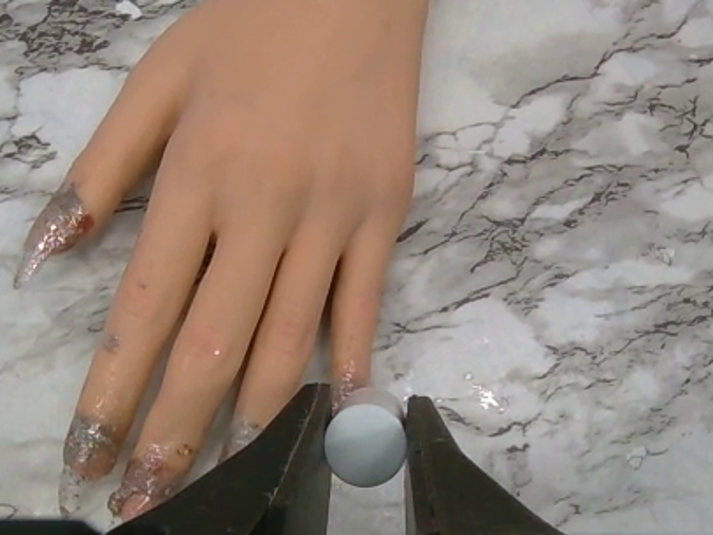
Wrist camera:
depth reading for the pale grey round brush cap at pixel (366, 446): 0.123 meters
point (151, 109) distance from viewpoint: 0.194 meters
farther from viewpoint point (643, 306) vs point (443, 455): point (643, 306)
point (596, 213) ↔ the pale grey round brush cap at pixel (366, 446) distance: 0.140 meters
